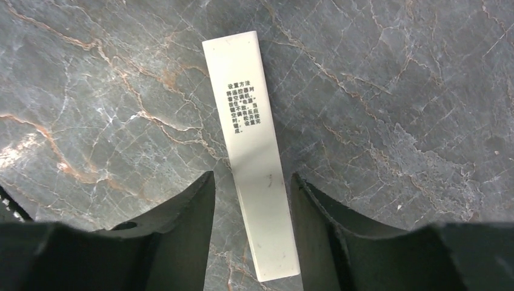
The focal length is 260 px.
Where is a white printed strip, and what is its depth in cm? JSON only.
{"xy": [233, 51], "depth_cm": 13.7}
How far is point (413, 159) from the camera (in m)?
0.180
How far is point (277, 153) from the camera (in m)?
0.153
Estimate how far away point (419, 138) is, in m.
0.177
